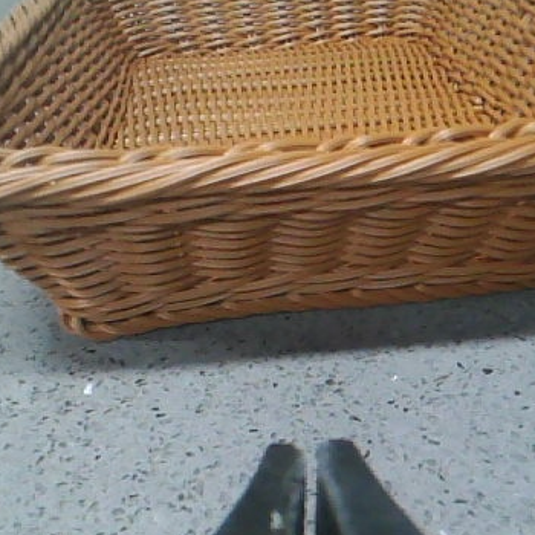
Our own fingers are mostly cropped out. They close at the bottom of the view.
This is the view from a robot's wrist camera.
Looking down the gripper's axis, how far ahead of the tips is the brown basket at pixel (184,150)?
8.7 centimetres
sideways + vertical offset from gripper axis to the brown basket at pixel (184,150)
Left: 2.7 centimetres and up: 4.6 centimetres
